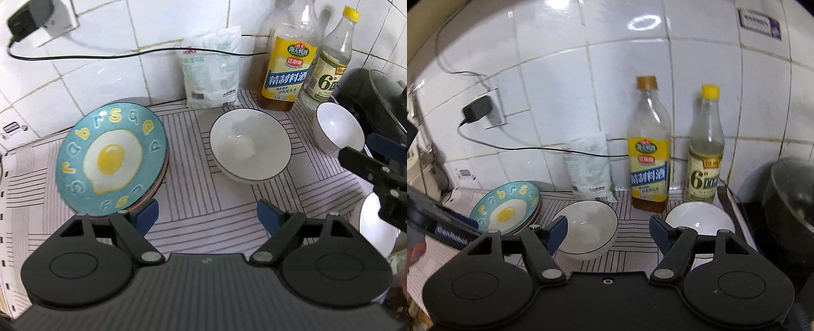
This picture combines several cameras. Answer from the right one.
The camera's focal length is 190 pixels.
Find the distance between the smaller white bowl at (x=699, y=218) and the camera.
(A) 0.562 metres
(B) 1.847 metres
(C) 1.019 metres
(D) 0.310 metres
(D) 0.310 metres

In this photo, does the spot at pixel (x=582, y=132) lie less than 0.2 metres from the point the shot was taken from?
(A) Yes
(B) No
(B) No

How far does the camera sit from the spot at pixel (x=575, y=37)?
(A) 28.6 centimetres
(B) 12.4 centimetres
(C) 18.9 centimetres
(A) 28.6 centimetres

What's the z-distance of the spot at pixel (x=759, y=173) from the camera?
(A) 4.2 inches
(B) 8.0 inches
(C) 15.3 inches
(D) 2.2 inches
(C) 15.3 inches

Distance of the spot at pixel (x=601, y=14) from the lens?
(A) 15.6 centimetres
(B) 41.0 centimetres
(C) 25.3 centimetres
(C) 25.3 centimetres

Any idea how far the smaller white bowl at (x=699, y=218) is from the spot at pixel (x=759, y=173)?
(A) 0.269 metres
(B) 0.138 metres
(A) 0.269 metres

